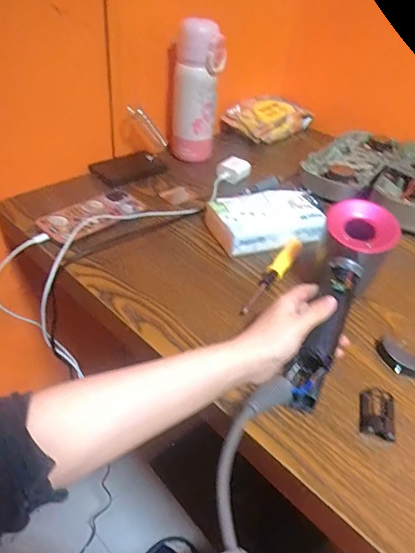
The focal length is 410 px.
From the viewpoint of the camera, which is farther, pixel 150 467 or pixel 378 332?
pixel 150 467

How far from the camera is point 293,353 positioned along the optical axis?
375 mm

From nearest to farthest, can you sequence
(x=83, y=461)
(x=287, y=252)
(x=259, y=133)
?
(x=83, y=461)
(x=287, y=252)
(x=259, y=133)

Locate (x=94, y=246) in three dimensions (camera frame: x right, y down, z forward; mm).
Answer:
(-144, -38, 525)

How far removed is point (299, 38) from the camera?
0.86 meters

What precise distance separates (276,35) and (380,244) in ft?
2.02

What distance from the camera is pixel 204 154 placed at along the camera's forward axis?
0.70 m

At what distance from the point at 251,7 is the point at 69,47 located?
1.656 feet

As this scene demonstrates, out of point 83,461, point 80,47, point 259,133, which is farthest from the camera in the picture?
point 259,133

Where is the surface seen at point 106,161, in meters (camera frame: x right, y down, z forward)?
(-0.163, -0.185, 0.665)

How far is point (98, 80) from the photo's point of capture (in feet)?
1.69

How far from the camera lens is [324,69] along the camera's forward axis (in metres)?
0.92

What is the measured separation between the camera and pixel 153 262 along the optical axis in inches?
21.61

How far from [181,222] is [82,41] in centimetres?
24.2

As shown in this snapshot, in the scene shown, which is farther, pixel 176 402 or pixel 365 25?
pixel 365 25

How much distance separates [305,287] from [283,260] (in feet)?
0.29

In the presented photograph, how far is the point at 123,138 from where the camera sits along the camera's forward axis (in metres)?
0.62

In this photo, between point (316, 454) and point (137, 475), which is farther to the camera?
point (137, 475)

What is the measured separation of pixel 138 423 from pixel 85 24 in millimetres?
401

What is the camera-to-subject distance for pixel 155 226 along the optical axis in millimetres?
563

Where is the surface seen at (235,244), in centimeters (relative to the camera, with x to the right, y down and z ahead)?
(3.5, -4.0, 51.3)

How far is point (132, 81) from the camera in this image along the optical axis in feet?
2.08

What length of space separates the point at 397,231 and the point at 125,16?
433 mm
